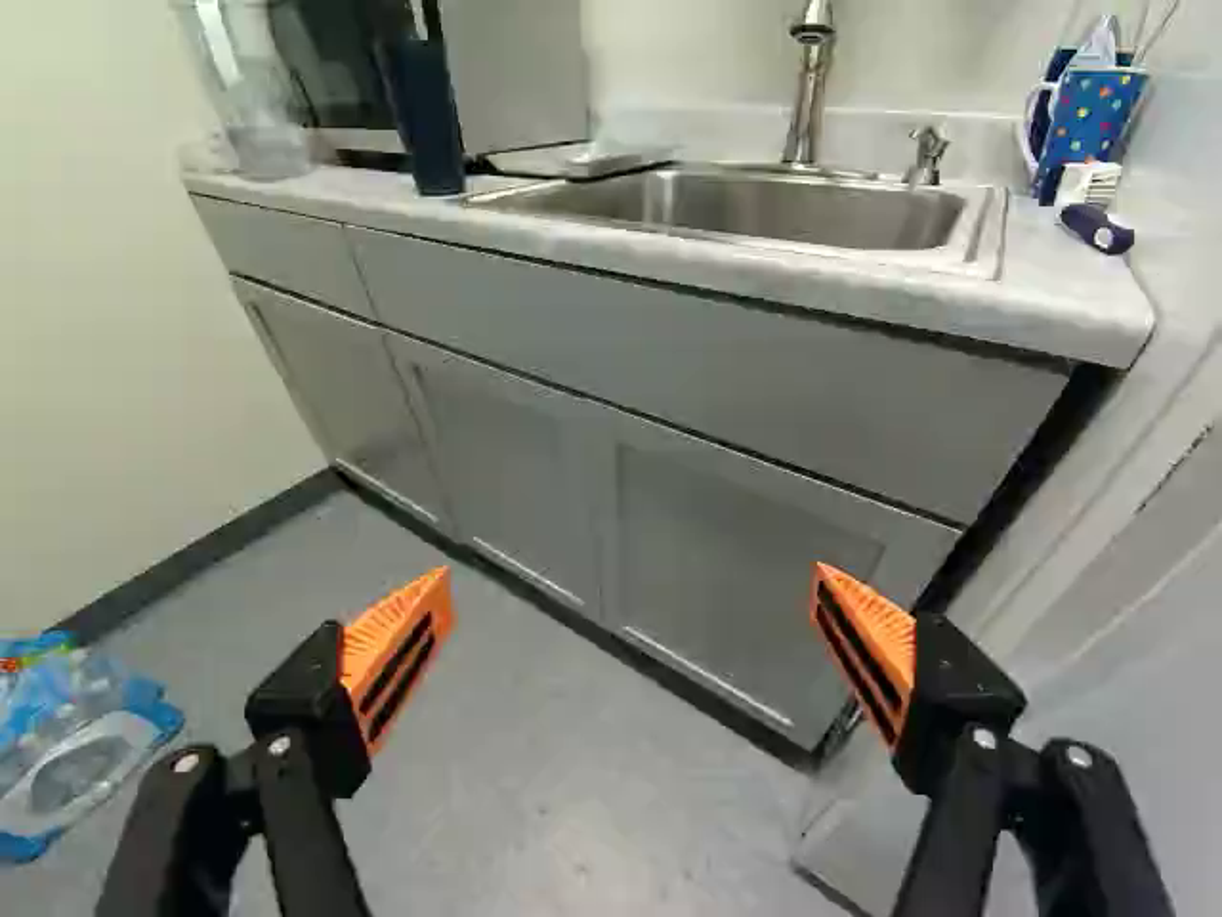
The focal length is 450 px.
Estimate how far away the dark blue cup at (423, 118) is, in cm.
58.0
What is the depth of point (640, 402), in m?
0.547
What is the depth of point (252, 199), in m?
0.777
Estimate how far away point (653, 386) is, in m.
0.523
